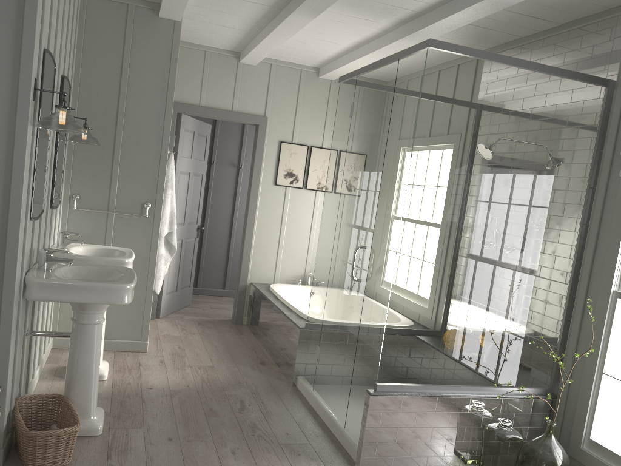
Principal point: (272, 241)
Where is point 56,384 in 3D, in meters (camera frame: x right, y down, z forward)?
(-1.46, 0.96, 3.60)

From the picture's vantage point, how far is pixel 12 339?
2.54m

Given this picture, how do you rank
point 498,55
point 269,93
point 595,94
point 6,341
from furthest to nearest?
point 269,93, point 595,94, point 498,55, point 6,341

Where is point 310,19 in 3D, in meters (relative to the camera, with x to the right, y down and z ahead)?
(0.27, -1.55, 3.75)

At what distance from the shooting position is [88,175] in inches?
165

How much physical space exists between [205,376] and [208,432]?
0.92 m

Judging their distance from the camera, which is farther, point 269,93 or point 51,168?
point 269,93

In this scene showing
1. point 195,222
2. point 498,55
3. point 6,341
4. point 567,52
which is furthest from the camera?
point 195,222

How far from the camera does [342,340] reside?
3456 millimetres

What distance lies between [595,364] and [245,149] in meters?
4.76

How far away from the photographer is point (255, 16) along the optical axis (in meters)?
4.14

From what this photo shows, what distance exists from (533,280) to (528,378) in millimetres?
607

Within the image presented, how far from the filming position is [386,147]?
3136 millimetres

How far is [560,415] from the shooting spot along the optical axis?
3208 mm

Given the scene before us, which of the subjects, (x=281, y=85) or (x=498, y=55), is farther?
(x=281, y=85)

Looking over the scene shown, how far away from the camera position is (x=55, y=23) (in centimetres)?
295

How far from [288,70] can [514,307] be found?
11.3ft

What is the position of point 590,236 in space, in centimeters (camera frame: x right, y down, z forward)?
(185, -3, 313)

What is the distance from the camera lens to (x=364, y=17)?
386 cm

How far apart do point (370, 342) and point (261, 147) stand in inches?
117

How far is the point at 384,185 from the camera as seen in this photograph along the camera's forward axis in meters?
3.11

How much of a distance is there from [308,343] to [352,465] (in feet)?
3.70

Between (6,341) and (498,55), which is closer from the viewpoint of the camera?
(6,341)
